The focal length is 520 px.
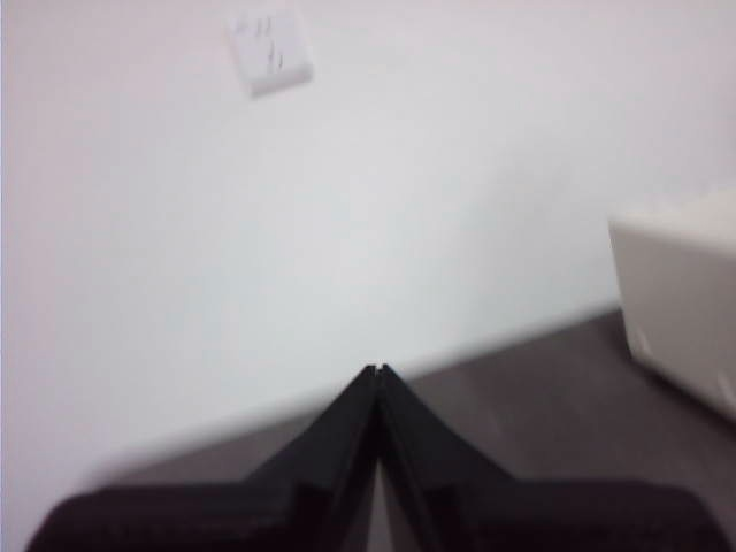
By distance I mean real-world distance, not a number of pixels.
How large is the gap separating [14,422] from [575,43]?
919 mm

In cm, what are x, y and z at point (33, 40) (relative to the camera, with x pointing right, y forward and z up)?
(-40.4, 61.5, 27.9)

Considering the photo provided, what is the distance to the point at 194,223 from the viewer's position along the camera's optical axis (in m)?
0.689

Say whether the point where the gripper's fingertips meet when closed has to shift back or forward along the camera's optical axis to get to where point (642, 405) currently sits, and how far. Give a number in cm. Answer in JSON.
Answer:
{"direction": "forward", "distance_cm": 43.6}

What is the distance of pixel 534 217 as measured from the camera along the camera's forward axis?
758 mm

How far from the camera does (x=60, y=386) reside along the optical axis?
2.325ft

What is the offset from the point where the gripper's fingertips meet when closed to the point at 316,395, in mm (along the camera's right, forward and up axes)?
(-89, 646, -145)

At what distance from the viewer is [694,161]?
2.552 feet

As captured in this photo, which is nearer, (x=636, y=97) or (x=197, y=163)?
(x=197, y=163)

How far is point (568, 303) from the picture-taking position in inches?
31.38

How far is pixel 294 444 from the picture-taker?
91mm

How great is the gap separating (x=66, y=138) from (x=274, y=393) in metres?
0.427

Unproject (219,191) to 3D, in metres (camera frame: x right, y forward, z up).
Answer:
(-0.206, 0.685, 0.112)

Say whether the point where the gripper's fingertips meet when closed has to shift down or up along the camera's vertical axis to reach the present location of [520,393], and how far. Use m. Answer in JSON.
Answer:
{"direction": "down", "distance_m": 0.114}

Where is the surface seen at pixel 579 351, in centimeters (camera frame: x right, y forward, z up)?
(26.8, 69.5, -9.9)

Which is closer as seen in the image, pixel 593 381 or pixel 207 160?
pixel 593 381

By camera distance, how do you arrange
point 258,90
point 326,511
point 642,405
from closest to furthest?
point 326,511
point 642,405
point 258,90

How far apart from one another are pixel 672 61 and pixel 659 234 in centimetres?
41.1

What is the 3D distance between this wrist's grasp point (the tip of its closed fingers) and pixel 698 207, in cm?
48.2

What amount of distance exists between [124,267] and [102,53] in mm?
263

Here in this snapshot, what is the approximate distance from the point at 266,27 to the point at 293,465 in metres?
0.676

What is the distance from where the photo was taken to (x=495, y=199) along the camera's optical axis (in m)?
0.744

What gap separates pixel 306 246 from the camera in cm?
71.8

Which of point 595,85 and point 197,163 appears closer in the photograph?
point 197,163

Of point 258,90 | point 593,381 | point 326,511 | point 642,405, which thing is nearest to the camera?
point 326,511

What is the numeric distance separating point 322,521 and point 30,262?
0.743 m

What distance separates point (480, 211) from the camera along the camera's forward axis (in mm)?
744
